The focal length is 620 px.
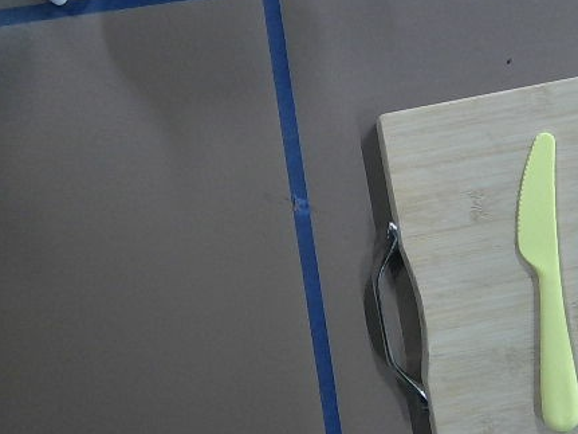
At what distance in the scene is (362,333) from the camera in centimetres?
37.5

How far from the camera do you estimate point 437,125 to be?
36.0 cm

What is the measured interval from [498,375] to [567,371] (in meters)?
0.041

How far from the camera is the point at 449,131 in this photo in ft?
1.180

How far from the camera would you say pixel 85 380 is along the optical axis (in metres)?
0.384

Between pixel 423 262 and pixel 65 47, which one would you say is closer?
pixel 423 262

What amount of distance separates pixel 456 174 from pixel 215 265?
154mm

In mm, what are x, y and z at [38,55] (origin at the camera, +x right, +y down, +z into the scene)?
(-148, -95, 388)

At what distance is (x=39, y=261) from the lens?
38.6cm

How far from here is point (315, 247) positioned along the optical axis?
37.7cm

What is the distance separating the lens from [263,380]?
1.239 ft

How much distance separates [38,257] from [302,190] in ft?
0.534

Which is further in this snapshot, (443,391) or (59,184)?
(59,184)

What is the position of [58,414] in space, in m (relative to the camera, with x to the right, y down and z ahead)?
(-0.139, 0.119, 0.384)

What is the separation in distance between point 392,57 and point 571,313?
187 millimetres

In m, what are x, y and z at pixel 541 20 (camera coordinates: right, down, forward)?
(0.152, -0.118, 0.370)

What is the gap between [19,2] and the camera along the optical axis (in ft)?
1.275

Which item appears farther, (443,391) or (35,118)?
(35,118)

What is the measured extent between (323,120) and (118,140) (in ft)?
0.403

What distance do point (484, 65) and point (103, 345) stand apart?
0.935 ft

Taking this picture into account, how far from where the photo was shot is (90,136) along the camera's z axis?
386 millimetres
